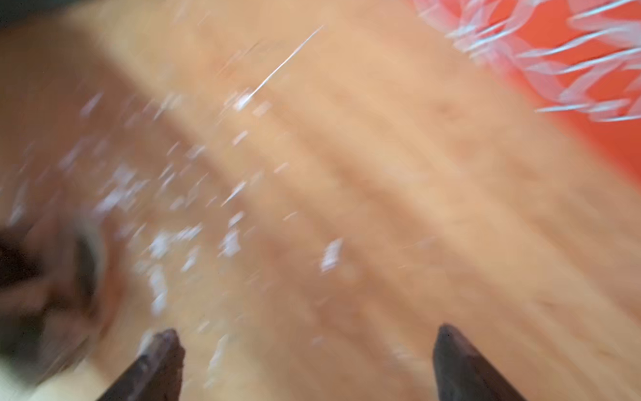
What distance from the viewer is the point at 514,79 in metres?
0.526

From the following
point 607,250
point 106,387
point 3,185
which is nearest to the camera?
point 106,387

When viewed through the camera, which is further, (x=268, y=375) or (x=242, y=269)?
(x=242, y=269)

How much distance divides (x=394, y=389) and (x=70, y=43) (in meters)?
0.428

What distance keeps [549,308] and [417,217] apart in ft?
0.537

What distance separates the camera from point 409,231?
347 millimetres

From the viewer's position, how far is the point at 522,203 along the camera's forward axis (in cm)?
41.6

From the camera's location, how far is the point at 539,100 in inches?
20.62

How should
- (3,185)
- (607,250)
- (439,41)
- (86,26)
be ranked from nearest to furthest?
1. (3,185)
2. (86,26)
3. (607,250)
4. (439,41)

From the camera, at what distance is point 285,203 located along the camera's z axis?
315mm

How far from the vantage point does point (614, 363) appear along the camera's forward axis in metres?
0.364

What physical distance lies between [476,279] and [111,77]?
416 mm

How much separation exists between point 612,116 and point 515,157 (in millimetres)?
181

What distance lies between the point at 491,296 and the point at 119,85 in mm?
422

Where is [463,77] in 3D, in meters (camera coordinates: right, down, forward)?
(0.220, -0.179, 0.489)

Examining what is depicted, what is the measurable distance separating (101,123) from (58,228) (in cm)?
9.5

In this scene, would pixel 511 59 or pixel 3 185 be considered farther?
pixel 511 59

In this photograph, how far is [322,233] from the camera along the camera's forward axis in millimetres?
315

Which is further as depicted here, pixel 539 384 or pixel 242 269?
pixel 539 384

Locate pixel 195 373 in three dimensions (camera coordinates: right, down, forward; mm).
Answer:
(-89, 112, 243)

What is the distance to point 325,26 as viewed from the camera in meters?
0.438

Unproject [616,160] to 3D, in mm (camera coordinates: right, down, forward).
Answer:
(460, -61, 516)

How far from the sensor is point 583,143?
0.516 m
